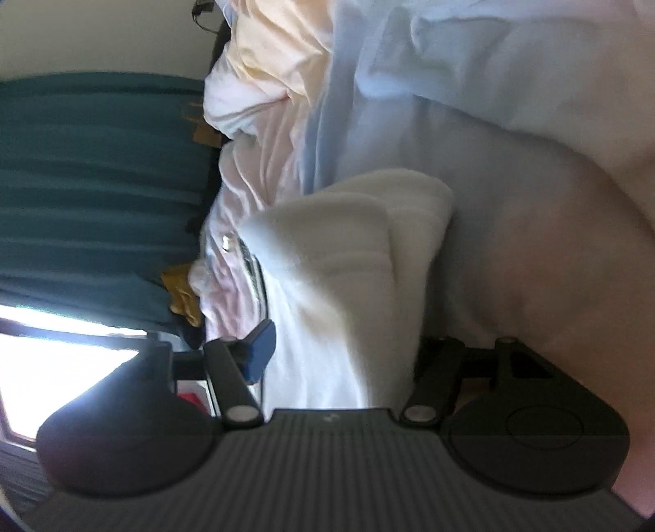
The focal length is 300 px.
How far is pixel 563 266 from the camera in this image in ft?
0.28

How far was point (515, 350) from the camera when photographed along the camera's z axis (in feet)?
0.25

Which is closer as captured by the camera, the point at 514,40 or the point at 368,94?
the point at 514,40

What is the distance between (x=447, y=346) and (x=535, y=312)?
0.04 meters

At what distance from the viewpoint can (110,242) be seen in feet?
3.85

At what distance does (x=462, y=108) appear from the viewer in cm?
12.0

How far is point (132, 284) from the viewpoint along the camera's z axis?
1.20 m

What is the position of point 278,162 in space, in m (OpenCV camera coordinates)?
(-0.061, -0.104, 0.317)

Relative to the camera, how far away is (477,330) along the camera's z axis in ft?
0.39

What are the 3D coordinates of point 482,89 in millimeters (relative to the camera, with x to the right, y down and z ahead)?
(66, -75, 109)

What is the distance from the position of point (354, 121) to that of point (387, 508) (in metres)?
0.22

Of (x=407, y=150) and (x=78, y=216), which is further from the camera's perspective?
(x=78, y=216)

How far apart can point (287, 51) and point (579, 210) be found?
30.0 cm

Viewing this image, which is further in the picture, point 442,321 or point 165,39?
point 165,39

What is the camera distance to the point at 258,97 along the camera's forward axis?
37.4cm

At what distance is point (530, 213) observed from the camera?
97 mm

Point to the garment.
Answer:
[348, 262]

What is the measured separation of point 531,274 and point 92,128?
69.68 inches
